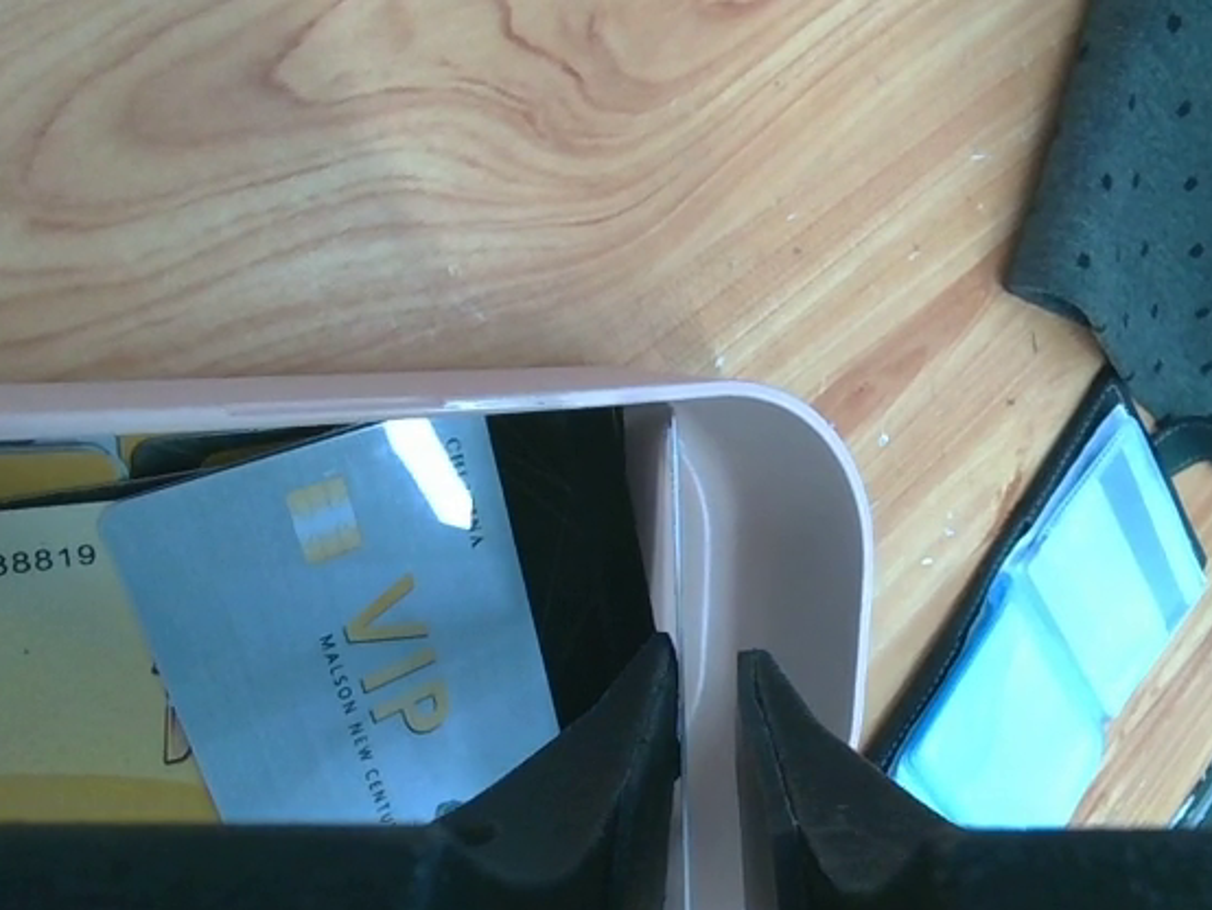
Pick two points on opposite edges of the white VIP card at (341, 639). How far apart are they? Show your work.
Actual size ≈ 5.3 cm
Endpoints: (169, 693), (523, 584)
Apparent size = √((523 - 169)² + (693 - 584)²) = 370 px
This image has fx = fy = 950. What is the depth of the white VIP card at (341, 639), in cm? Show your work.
Depth = focal length × actual size / apparent size = 950 × 5.3 / 370 = 13.6 cm
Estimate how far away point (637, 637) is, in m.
0.177
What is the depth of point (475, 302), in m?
0.164
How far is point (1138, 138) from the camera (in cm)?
24.4
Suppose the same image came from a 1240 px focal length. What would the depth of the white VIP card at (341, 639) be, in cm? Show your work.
Depth = focal length × actual size / apparent size = 1240 × 5.3 / 370 = 17.8 cm
